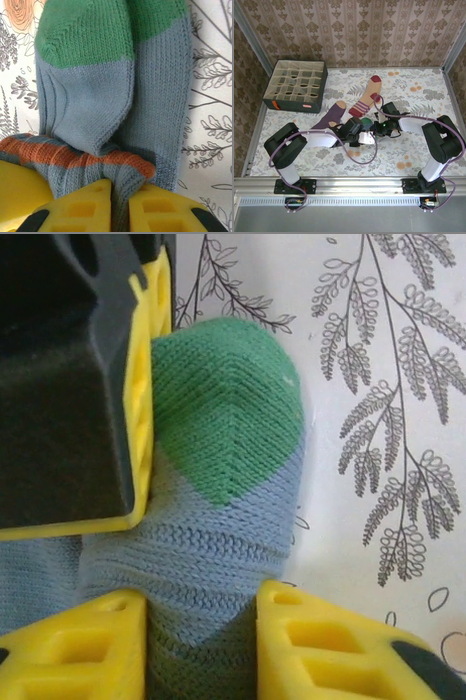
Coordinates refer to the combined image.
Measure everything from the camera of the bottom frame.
distance left right from fingers to the blue-grey sock seen at (218, 518)? Reply in plain English. Maybe 0.004m right.
What distance is the blue-grey sock seen at (218, 518) from the camera at? Reply in plain English. Estimated at 0.080m.
